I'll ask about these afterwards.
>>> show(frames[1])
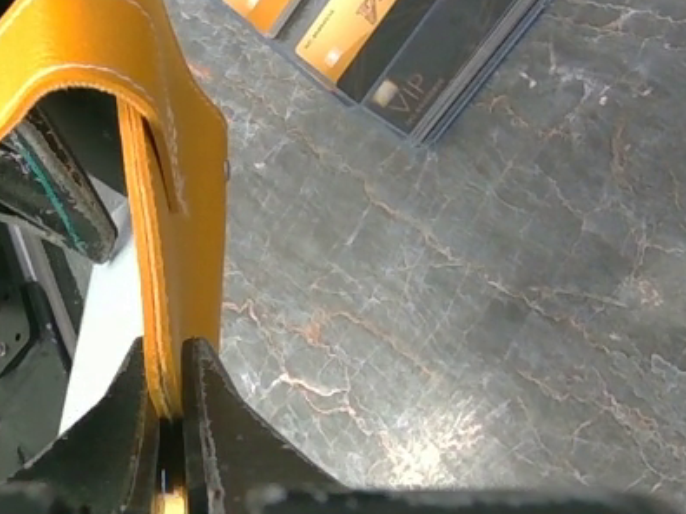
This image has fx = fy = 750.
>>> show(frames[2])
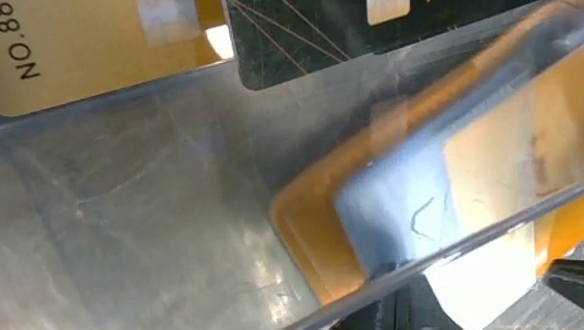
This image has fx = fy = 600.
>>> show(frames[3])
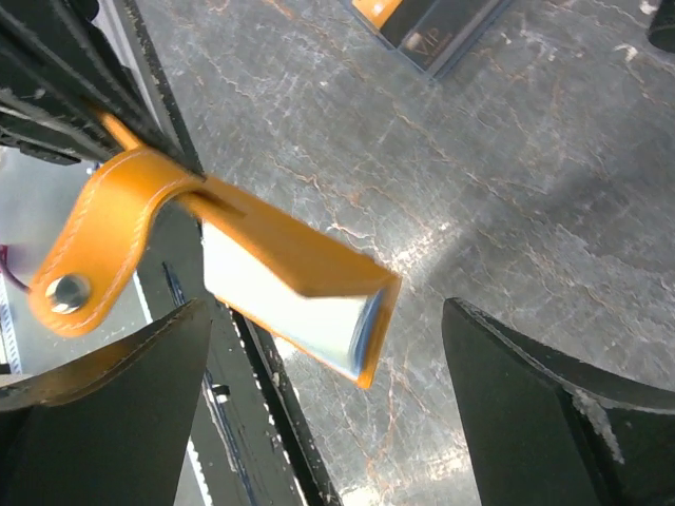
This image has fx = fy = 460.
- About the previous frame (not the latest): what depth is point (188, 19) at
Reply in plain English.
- Point (188, 19) has a depth from the camera of 10.1 centimetres.
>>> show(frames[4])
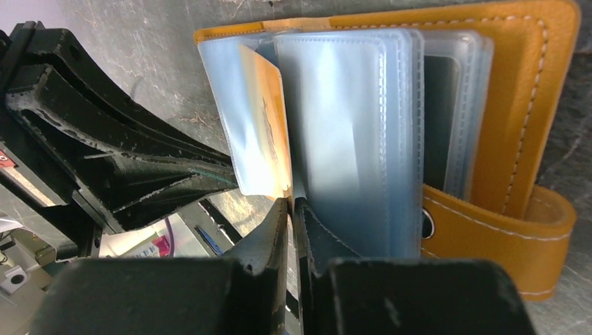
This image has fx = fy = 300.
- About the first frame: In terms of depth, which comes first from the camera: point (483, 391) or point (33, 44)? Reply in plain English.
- Of the two, point (483, 391) and point (33, 44), the one nearest the camera is point (33, 44).
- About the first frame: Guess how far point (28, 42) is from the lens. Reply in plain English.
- Point (28, 42) lies at roughly 10.4 centimetres from the camera.
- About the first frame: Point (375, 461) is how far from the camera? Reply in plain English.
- The camera's distance to point (375, 461) comes out to 34.9 centimetres.
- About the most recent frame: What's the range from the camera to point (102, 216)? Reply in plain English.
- The camera sees point (102, 216) at a depth of 15.8 centimetres.
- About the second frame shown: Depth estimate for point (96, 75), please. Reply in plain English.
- The image puts point (96, 75) at a depth of 10.0 centimetres.
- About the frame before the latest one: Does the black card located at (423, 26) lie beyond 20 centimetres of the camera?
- yes
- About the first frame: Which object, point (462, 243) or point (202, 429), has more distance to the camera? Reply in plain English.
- Between point (462, 243) and point (202, 429), the object deeper in the scene is point (462, 243).
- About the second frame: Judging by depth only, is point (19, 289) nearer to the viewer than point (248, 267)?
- yes
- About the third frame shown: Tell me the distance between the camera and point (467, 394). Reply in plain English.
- Point (467, 394) appears at a camera distance of 12.3 centimetres.
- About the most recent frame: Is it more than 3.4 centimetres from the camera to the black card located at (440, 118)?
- yes
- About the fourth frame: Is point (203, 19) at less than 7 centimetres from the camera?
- no
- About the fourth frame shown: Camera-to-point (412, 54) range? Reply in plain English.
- Looking through the camera, point (412, 54) is about 6.7 centimetres away.
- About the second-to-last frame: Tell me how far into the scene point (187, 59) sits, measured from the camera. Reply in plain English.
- The distance between the lens and point (187, 59) is 49.7 centimetres.
